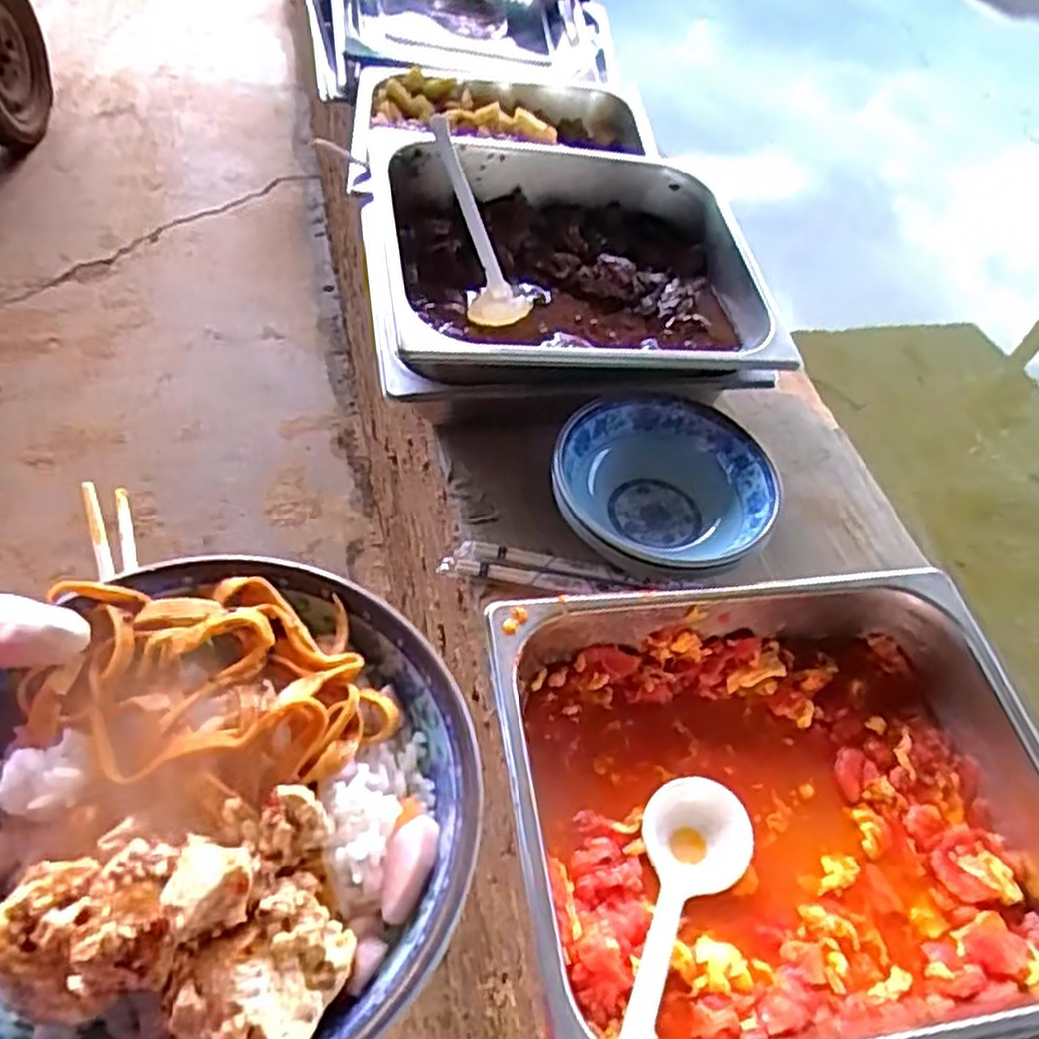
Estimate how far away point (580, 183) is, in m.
0.622
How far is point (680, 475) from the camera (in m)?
0.565
